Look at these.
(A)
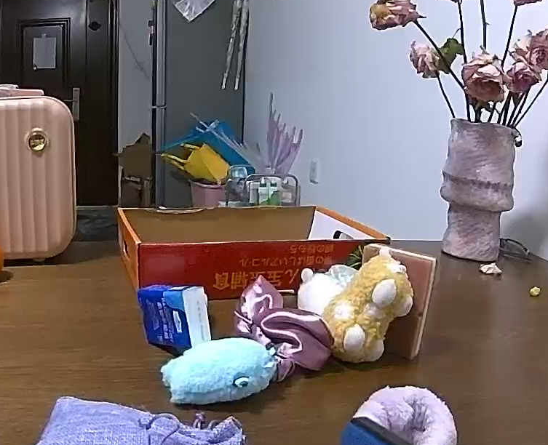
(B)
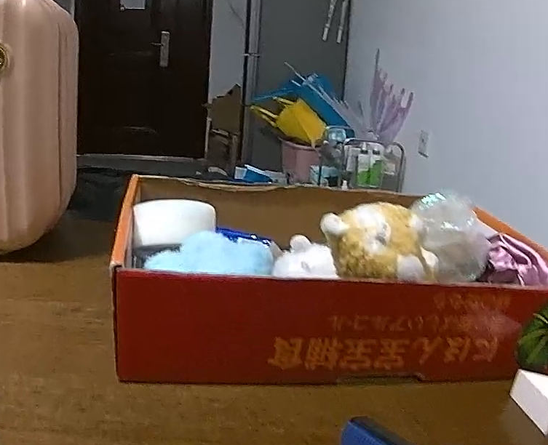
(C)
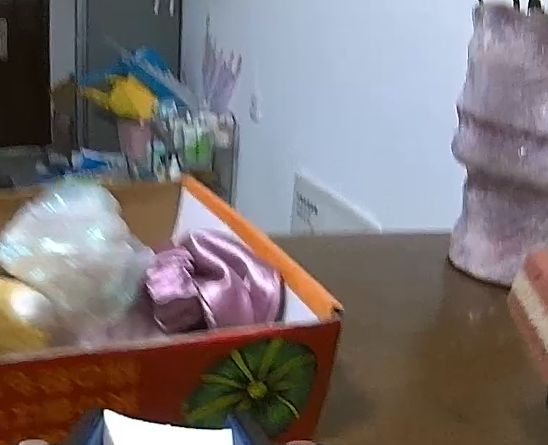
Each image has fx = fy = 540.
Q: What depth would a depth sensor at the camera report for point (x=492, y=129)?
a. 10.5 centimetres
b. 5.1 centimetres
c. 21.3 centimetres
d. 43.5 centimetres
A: d
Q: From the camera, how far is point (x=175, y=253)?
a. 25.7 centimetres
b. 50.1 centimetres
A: a
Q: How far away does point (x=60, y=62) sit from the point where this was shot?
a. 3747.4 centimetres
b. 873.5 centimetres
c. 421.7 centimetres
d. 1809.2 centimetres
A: c
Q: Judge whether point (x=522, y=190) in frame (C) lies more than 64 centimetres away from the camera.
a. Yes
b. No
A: b
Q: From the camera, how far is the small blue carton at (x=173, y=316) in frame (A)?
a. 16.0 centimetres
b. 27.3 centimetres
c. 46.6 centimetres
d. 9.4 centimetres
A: c
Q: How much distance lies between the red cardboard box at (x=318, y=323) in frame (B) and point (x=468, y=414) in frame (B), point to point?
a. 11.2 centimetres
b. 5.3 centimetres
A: a
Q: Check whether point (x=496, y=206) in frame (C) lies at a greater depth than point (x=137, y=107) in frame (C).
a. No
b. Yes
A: a
